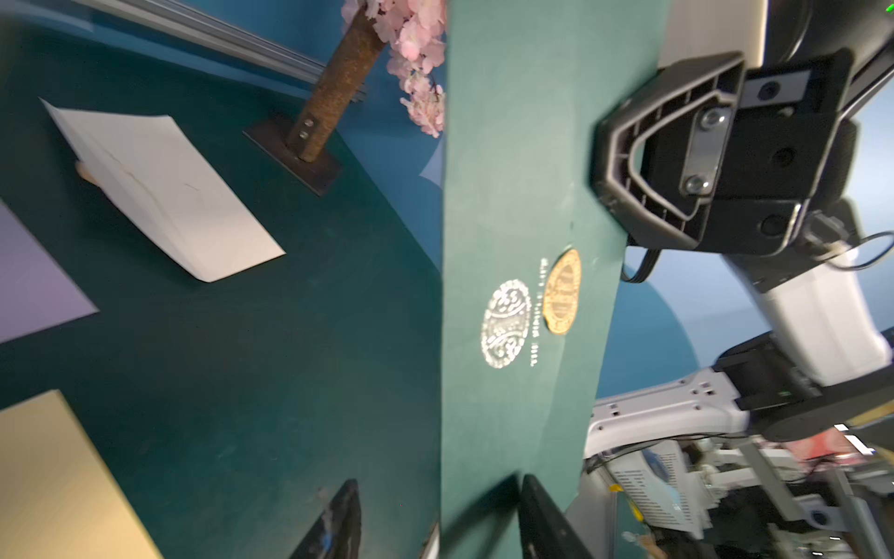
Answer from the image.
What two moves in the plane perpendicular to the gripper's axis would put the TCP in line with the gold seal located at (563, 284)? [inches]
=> right: 1.5, up: 2.0
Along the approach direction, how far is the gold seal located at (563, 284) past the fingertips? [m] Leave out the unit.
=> 0.025
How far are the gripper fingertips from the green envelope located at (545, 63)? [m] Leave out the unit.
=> 0.106
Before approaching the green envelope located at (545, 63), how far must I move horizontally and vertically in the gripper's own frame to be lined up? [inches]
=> right: 0.9, up: 4.0
